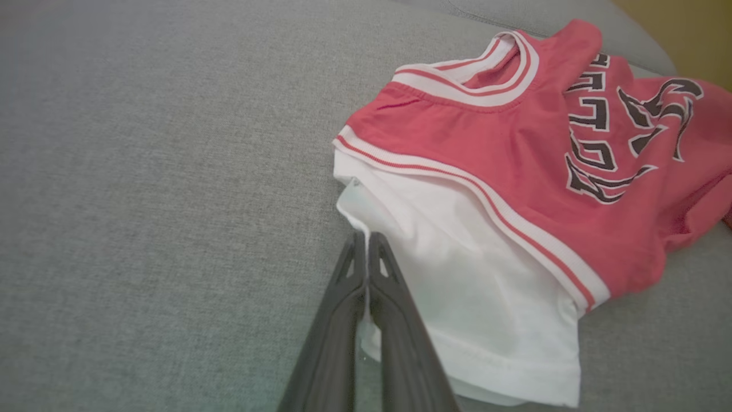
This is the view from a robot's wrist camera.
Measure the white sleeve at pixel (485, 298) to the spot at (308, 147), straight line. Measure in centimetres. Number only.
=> 12.1
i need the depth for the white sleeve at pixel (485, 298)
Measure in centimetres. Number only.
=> 12.5
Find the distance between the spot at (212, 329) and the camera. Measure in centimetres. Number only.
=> 11.3
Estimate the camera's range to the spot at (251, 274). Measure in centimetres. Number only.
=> 12.4
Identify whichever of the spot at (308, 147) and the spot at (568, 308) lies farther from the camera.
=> spot at (308, 147)
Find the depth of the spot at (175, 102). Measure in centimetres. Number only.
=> 16.4
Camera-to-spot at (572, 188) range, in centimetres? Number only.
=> 16.2
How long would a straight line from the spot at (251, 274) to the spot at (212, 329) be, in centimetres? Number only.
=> 2.6
